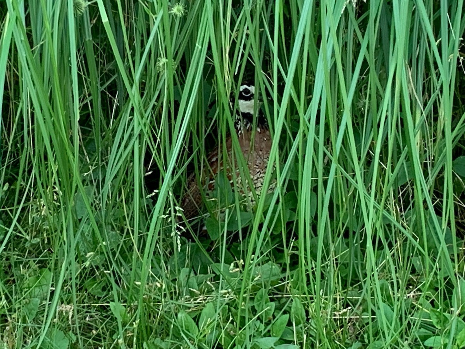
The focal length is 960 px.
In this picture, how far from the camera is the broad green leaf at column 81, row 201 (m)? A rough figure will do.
1.08 metres.
